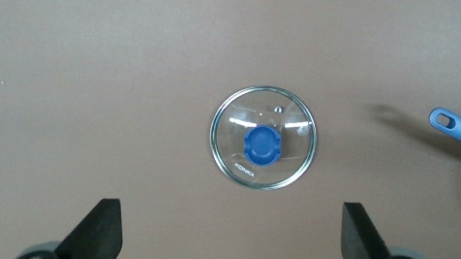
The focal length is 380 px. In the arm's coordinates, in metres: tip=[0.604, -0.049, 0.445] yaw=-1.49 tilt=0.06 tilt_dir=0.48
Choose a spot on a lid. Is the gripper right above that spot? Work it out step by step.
Lid: at (262, 133)
Going straight down, the gripper lands at: (257, 112)
Error right in the image ≈ 0.010 m
Error up in the image ≈ -0.027 m
Image right, in the arm's axes = (cos(yaw), sin(yaw)) = (cos(-1.49), sin(-1.49)) = (0.081, -0.997)
Image up, in the arm's axes = (-sin(yaw), cos(yaw)) = (0.997, 0.081)
Move = error right × image right + error up × image up = 0.010 × (0.081, -0.997) + (-0.027) × (0.997, 0.081) = (-0.026, -0.012) m
Target = tip + move = (0.604, -0.049) + (-0.026, -0.012) = (0.578, -0.061) m
Distance to move = √((-0.026)² + (-0.012)²) = 0.029 m
Lined up (within 0.02 m)? 0.029 ≥ 0.02, so no
